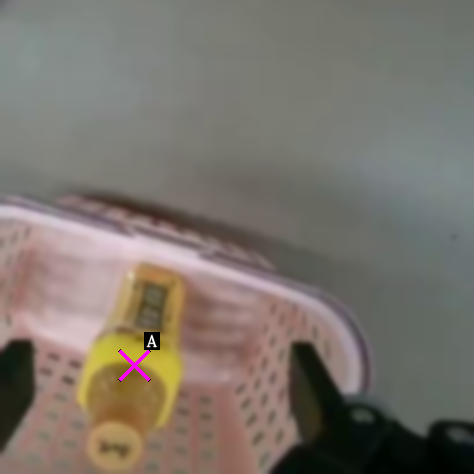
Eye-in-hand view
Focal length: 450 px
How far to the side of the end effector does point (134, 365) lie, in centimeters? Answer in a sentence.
The horizontal offset in the image from the tool tip to point (134, 365) is 2.6 cm left.
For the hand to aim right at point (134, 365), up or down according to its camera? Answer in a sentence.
Pointing the TCP at point (134, 365) means moving it in the image down.
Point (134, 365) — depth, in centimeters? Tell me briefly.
The distance between the lens and point (134, 365) is 26.8 cm.
